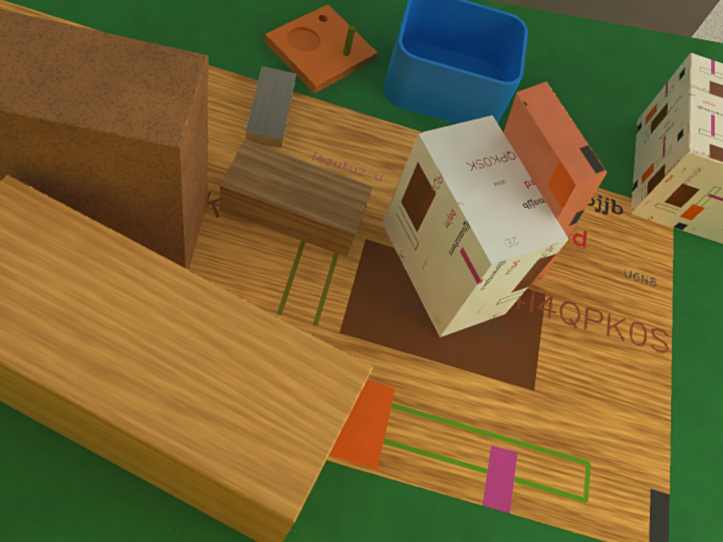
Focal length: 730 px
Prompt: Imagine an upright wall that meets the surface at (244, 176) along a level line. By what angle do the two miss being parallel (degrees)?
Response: 90°

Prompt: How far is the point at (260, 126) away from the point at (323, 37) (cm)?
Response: 11.2 cm

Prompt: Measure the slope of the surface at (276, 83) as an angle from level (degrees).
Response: 0°

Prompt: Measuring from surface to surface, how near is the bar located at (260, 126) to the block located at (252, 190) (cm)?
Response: 2.2 cm

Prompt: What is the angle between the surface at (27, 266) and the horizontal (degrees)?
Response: 0°

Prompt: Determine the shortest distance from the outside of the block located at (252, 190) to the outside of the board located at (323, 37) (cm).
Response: 9.0 cm

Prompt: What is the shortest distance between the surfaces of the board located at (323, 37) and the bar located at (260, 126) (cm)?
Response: 0.7 cm

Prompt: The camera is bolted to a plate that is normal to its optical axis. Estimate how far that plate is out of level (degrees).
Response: 30°

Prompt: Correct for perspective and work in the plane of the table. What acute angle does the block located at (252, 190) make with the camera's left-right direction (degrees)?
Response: 17°

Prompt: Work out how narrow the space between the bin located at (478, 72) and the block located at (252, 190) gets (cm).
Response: 10.8 cm

